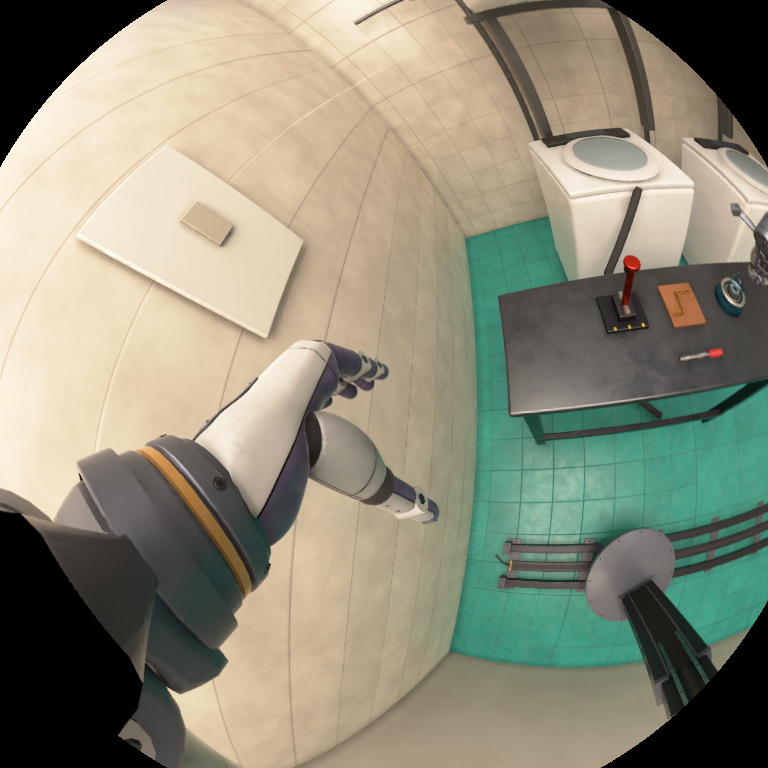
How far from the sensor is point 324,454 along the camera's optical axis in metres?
0.095

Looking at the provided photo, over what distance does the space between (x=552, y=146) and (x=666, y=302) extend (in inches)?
39.26

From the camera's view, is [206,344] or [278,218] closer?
[206,344]

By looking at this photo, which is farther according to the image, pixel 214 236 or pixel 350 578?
pixel 350 578

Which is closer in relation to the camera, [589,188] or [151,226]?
[151,226]

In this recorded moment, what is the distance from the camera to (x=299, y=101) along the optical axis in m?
0.562

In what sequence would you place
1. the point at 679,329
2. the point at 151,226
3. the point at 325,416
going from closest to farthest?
the point at 325,416 < the point at 151,226 < the point at 679,329

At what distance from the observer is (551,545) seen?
3.268 feet

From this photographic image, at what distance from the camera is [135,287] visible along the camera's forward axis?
0.891ft

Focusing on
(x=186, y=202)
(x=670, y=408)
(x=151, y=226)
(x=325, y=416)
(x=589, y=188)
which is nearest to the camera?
(x=325, y=416)

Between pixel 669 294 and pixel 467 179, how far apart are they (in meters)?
1.697

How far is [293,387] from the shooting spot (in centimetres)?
9.9

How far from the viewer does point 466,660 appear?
35.42 inches

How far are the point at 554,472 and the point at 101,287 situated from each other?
1749 millimetres

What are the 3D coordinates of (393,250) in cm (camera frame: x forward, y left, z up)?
(95.3, -3.7, 52.4)

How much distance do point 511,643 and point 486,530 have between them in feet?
2.550

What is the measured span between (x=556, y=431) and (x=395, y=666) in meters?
1.385

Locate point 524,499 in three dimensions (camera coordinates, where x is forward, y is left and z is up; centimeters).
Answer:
(120.6, -76.0, -62.5)

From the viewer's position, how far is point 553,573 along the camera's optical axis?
3.090 feet

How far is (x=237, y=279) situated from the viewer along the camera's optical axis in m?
0.420

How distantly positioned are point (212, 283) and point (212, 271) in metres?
0.024

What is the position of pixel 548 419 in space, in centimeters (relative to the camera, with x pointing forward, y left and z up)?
(127.4, -91.4, -19.7)

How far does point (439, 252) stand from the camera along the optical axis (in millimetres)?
1406
